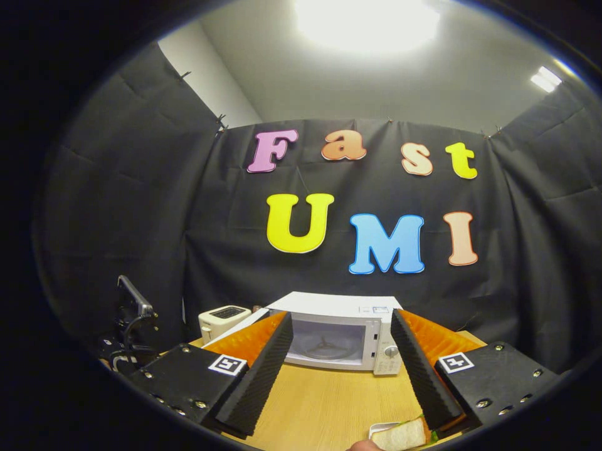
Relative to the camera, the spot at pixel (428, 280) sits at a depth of 72.4 cm.
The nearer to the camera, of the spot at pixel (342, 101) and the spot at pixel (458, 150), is the spot at pixel (458, 150).
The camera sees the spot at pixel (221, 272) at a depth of 94.1 cm.
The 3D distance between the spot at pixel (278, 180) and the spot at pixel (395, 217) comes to 61.3 cm.
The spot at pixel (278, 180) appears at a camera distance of 101.1 cm.
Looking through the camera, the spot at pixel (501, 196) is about 65.2 cm away.
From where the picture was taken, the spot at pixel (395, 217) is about 83.7 cm away.
